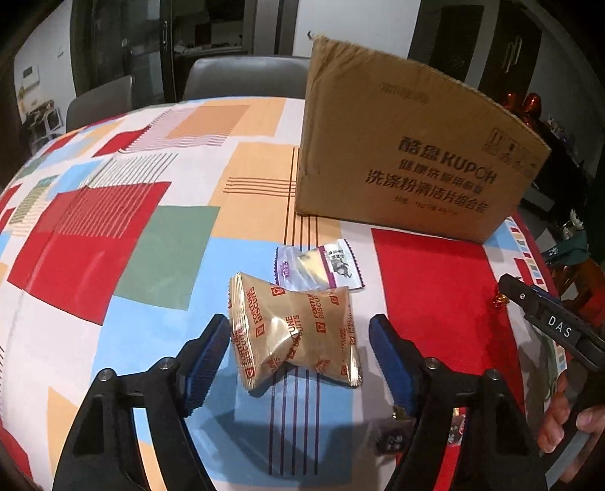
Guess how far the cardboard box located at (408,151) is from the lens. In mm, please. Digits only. 145
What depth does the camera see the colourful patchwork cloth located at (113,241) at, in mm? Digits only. 172
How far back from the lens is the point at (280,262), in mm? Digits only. 173
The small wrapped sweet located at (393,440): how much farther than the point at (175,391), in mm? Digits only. 38
